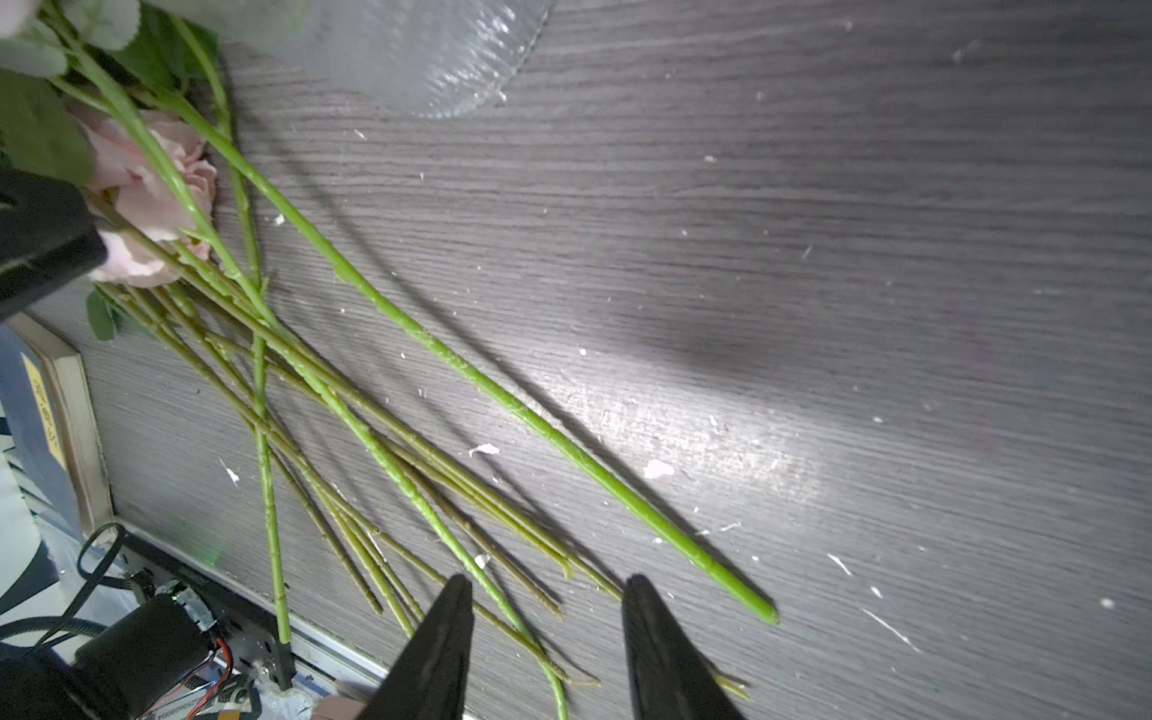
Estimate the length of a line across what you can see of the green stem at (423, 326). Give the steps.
Real size ≈ 30.6 cm
Edge pixels: (157, 98), (765, 621)
Size in pixels = √((765 - 157)² + (621 - 98)²) = 802 px
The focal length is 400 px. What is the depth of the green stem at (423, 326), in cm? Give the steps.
Distance = focal length · real size / size in pixels = 400 · 30.6 / 802 = 15.3 cm
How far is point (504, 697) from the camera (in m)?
0.228
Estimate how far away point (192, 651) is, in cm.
31.0
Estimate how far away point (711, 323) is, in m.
0.127
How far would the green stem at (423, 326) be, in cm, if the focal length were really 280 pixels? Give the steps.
Distance = focal length · real size / size in pixels = 280 · 30.6 / 802 = 10.7 cm
